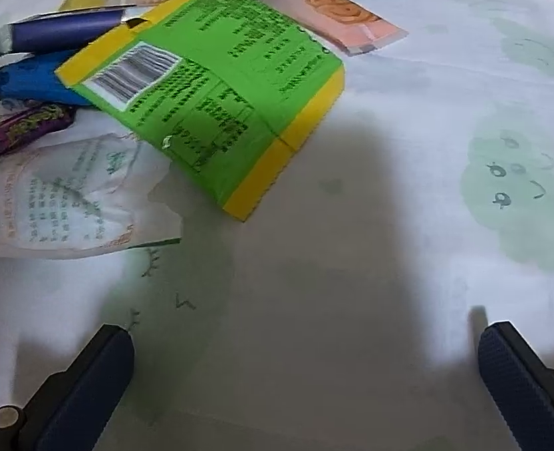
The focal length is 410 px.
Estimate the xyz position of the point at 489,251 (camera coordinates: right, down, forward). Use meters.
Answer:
(0.070, 0.009, 0.123)

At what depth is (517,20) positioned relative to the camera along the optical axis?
0.207 m

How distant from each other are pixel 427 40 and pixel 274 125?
11.3 cm

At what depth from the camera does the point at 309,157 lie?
0.150 meters

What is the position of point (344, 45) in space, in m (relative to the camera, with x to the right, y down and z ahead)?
(0.033, -0.088, 0.186)

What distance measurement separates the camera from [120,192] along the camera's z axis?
0.444 ft

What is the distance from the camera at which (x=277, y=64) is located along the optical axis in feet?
0.499

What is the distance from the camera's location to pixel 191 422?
0.103 m

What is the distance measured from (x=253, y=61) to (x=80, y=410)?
13.1 cm

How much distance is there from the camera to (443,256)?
0.124m

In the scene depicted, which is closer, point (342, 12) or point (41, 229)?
point (41, 229)

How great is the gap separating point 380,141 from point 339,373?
9.0 cm

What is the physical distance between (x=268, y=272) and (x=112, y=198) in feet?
0.192

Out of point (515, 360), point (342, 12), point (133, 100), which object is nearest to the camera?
point (515, 360)

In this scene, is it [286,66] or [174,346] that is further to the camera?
[286,66]

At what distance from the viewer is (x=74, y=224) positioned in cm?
12.2

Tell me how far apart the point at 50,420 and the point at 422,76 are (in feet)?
0.629

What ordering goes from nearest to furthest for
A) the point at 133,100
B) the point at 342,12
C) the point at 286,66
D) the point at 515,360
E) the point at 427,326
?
the point at 515,360, the point at 427,326, the point at 133,100, the point at 286,66, the point at 342,12

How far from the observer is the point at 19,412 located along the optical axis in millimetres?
67

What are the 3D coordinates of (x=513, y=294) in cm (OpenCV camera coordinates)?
(7.5, 2.3, 11.3)

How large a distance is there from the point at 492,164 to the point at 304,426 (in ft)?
0.383

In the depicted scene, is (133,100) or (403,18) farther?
(403,18)

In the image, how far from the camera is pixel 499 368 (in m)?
0.089
